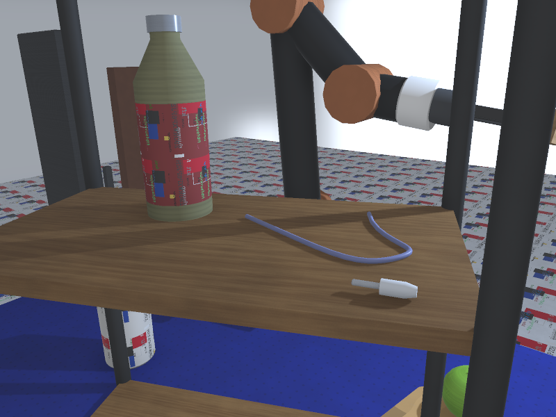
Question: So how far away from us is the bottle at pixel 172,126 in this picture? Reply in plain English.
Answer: 15.4 inches from the camera.

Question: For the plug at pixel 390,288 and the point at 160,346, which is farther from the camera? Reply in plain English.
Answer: The point at 160,346 is further away.

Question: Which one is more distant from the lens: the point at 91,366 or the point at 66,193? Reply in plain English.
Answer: The point at 66,193, I'd say.

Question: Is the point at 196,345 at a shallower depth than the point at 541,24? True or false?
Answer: false

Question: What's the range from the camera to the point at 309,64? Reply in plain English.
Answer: 29.9 inches or so.

